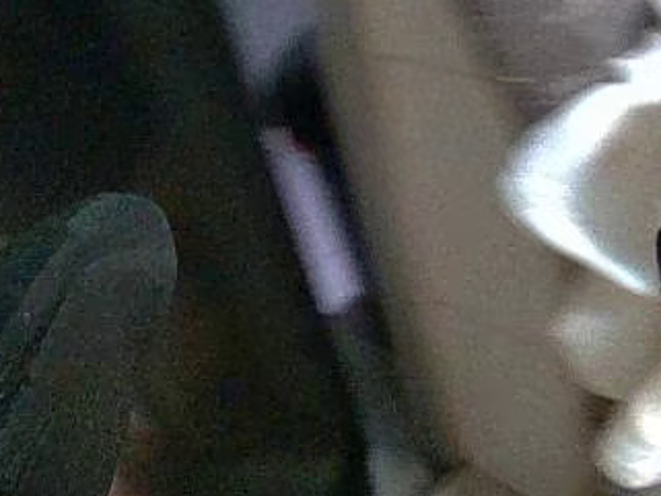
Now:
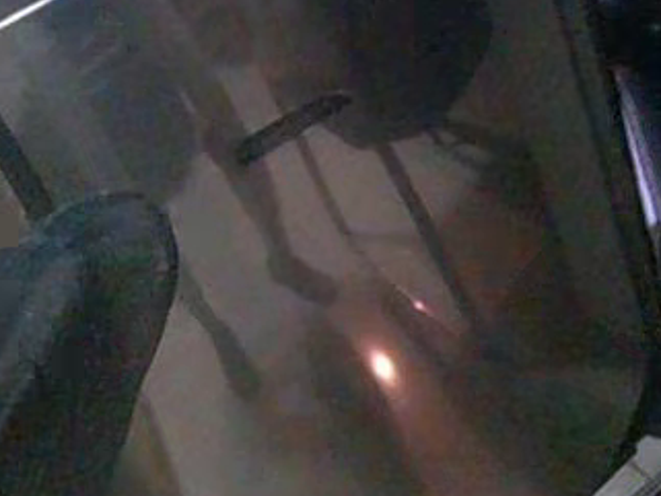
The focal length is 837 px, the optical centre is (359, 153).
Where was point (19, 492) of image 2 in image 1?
on the gripper
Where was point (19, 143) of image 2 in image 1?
out of view
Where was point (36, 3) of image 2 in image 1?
out of view
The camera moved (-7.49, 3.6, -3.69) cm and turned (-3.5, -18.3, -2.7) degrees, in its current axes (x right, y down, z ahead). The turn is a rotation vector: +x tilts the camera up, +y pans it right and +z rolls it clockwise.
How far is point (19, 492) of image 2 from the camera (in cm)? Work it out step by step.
Same point in image 1: it moves with the camera, so can't triangulate
Depth ≈ 6.5 cm
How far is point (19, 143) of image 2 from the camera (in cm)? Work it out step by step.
Same point in image 1: out of view, so can't triangulate
Depth ≈ 45.9 cm
